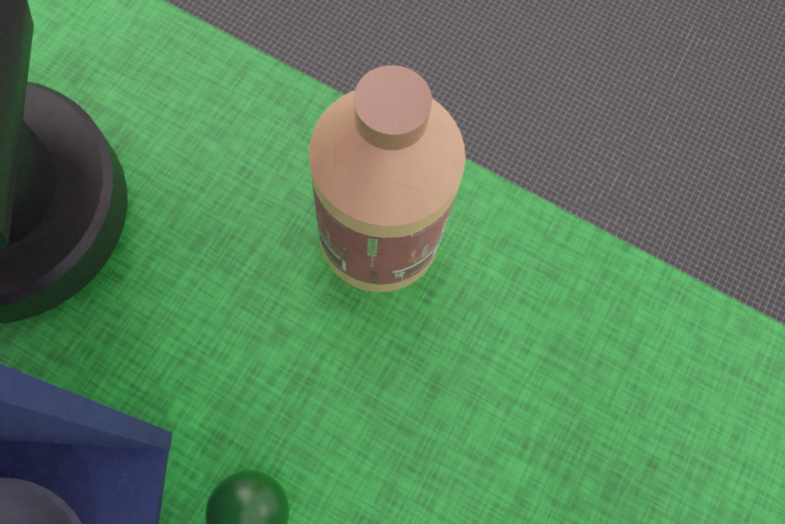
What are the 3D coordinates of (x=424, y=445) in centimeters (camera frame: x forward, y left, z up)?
(38.7, -1.7, -9.6)

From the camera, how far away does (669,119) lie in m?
1.159

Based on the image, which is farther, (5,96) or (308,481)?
(308,481)

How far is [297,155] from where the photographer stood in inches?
17.12

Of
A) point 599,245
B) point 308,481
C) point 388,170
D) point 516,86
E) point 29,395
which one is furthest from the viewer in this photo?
point 516,86

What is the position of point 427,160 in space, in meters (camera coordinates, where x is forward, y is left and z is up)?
(0.303, -0.014, 0.041)

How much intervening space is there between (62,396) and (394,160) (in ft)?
0.486

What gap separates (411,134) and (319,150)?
0.052m

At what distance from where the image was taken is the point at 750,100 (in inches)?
46.39

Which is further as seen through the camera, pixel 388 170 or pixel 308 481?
pixel 308 481

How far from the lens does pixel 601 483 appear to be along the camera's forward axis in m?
0.385

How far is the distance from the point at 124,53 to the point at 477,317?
0.874 feet

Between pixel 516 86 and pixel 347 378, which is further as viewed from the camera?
pixel 516 86

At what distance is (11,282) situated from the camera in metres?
0.367

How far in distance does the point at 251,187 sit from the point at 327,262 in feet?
0.211

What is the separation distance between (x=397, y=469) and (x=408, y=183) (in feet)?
0.526

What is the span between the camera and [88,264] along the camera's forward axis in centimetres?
38.8

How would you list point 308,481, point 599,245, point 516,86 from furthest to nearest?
point 516,86 → point 599,245 → point 308,481

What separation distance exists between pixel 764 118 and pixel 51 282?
112.9cm

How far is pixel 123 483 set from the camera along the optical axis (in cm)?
36.5

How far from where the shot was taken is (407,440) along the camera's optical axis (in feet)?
1.270

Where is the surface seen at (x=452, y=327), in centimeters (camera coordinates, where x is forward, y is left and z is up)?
(40.7, -3.3, -3.6)

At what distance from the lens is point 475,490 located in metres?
0.381
